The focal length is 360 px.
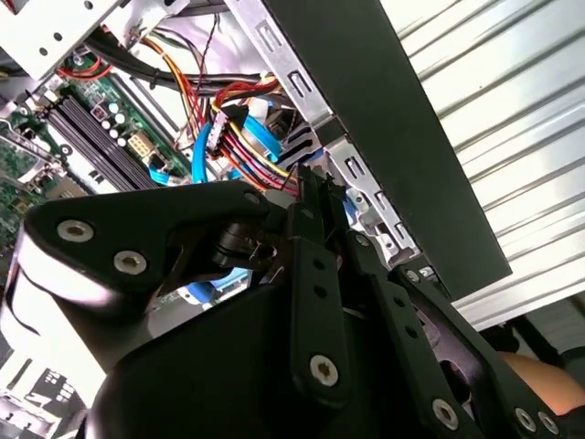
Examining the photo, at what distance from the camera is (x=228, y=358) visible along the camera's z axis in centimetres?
6.6

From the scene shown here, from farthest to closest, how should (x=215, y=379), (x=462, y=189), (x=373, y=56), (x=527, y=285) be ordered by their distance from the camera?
1. (x=527, y=285)
2. (x=462, y=189)
3. (x=373, y=56)
4. (x=215, y=379)

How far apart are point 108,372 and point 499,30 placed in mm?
363

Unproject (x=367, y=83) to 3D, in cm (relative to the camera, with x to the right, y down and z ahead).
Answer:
(3.2, -5.6, 15.2)

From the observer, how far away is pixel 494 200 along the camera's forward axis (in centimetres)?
38.2

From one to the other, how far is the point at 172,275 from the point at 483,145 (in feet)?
1.139

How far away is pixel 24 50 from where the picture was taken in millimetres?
156

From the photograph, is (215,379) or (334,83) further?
(334,83)

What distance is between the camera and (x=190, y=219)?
0.295 ft

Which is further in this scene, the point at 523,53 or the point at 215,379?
the point at 523,53

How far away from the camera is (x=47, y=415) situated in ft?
1.204

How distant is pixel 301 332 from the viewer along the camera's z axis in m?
0.069

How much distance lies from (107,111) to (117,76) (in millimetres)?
31

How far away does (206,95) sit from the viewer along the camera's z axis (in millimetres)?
268

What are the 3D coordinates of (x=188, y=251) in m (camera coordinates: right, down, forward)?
(-0.028, 0.009, 0.099)

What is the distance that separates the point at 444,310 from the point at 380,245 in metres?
0.107

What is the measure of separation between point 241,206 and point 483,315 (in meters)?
0.462

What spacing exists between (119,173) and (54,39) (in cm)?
20.3

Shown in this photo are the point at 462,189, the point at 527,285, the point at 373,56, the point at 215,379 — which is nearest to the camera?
the point at 215,379

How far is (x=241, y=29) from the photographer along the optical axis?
0.295 metres

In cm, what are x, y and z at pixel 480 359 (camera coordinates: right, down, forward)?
(4.9, 3.7, 9.3)

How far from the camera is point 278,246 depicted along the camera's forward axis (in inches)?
4.56

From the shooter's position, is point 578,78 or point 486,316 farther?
point 486,316
